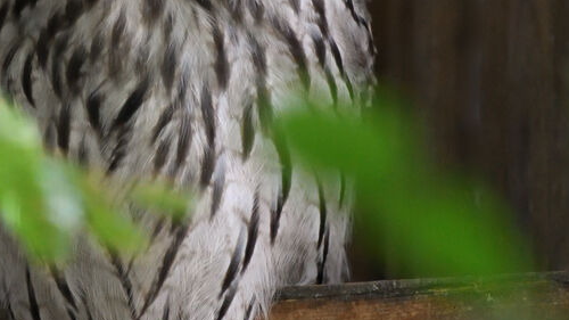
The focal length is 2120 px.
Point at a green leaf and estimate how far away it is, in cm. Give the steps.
Position in the image: (406, 195)
Edge pixels: (290, 113), (510, 271)
Span in pixels = √((510 - 290)² + (271 - 113)²) = 271 px
Actual span ≈ 9.0 cm
Depth = focal length · actual span / span in pixels = 2120 · 9.0 / 271 = 70.4 cm
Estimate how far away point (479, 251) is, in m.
0.71
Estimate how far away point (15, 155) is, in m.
0.94
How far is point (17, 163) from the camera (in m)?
0.94
